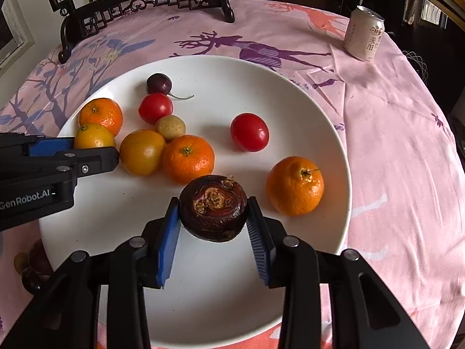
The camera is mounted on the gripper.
Moving the drink can seen at (364, 33) over to the dark brown wrinkled fruit seen at (213, 201) requires a horizontal shift in the frame to the left.
compared to the white plate seen at (214, 300), the drink can seen at (364, 33) is more to the right in this shot.
The side of the image the orange seen at (295, 185) must move toward to reach the white plate seen at (214, 300) is the left.
the depth move for the drink can seen at (364, 33) to reach the dark brown wrinkled fruit seen at (213, 201), relative to the camera, is closer
Pushing the orange seen at (295, 185) to the drink can seen at (364, 33) moves it, in depth from the camera, farther
In image terms, the vertical direction the white plate seen at (214, 300) must move to reach the orange seen at (295, 185) is up.
Distance to the camera of the drink can seen at (364, 33), compared with the white plate seen at (214, 300): farther.
